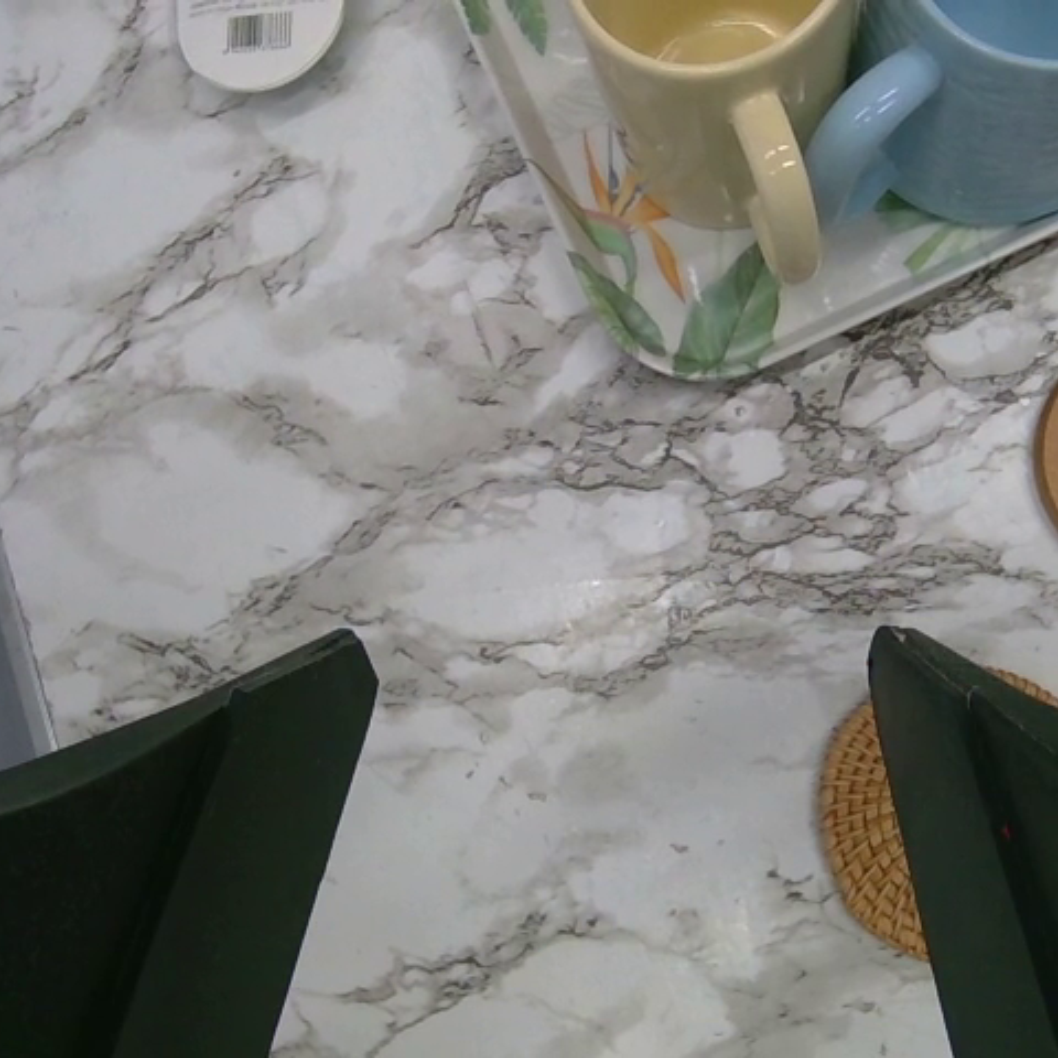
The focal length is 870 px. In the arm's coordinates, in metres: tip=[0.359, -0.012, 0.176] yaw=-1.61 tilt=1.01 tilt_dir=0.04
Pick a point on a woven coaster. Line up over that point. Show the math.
Woven coaster: at (860, 832)
Spot straight below the gripper: (694, 651)
Offset right in the image: about 0.056 m
Offset up in the image: about -0.061 m
Image right, in the arm's axes = (cos(yaw), sin(yaw)) = (cos(-1.61), sin(-1.61)) = (-0.039, -0.999)
Image up, in the arm's axes = (-sin(yaw), cos(yaw)) = (0.999, -0.039)
Move = offset right * image right + offset up * image up = 0.056 * (-0.039, -0.999) + (-0.061) * (0.999, -0.039) = (-0.063, -0.054) m
New position = tip + move = (0.359, -0.012) + (-0.063, -0.054) = (0.296, -0.066) m
Distance to move = sqrt((-0.063)^2 + (-0.054)^2) = 0.083 m
Lined up before the move (within 0.02 m)? 0.083 >= 0.02, so no
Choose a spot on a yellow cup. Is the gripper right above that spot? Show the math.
Yellow cup: at (719, 87)
Spot straight below the gripper: (694, 651)
Offset right in the image: about 0.016 m
Offset up in the image: about 0.147 m
Image right, in the arm's axes = (cos(yaw), sin(yaw)) = (cos(-1.61), sin(-1.61)) = (-0.039, -0.999)
Image up, in the arm's axes = (-sin(yaw), cos(yaw)) = (0.999, -0.039)
Move = offset right * image right + offset up * image up = 0.016 * (-0.039, -0.999) + 0.147 * (0.999, -0.039) = (0.146, -0.022) m
New position = tip + move = (0.359, -0.012) + (0.146, -0.022) = (0.505, -0.034) m
Distance to move = sqrt(0.146^2 + (-0.022)^2) = 0.148 m
Lined up (within 0.02 m)? 0.148 >= 0.02, so no
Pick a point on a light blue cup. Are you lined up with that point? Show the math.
Light blue cup: at (992, 111)
Spot straight below the gripper: (694, 651)
Offset right in the image: about 0.091 m
Offset up in the image: about 0.148 m
Image right, in the arm's axes = (cos(yaw), sin(yaw)) = (cos(-1.61), sin(-1.61)) = (-0.039, -0.999)
Image up, in the arm's axes = (-sin(yaw), cos(yaw)) = (0.999, -0.039)
Move = offset right * image right + offset up * image up = 0.091 * (-0.039, -0.999) + 0.148 * (0.999, -0.039) = (0.144, -0.097) m
New position = tip + move = (0.359, -0.012) + (0.144, -0.097) = (0.503, -0.109) m
Distance to move = sqrt(0.144^2 + (-0.097)^2) = 0.174 m
Lined up (within 0.02 m)? 0.174 >= 0.02, so no
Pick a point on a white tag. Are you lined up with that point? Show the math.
White tag: at (247, 45)
Spot straight below the gripper: (694, 651)
Offset right in the image: about -0.167 m
Offset up in the image: about 0.231 m
Image right, in the arm's axes = (cos(yaw), sin(yaw)) = (cos(-1.61), sin(-1.61)) = (-0.039, -0.999)
Image up, in the arm's axes = (-sin(yaw), cos(yaw)) = (0.999, -0.039)
Move = offset right * image right + offset up * image up = -0.167 * (-0.039, -0.999) + 0.231 * (0.999, -0.039) = (0.237, 0.158) m
New position = tip + move = (0.359, -0.012) + (0.237, 0.158) = (0.596, 0.146) m
Distance to move = sqrt(0.237^2 + 0.158^2) = 0.285 m
Lined up (within 0.02 m)? 0.285 >= 0.02, so no
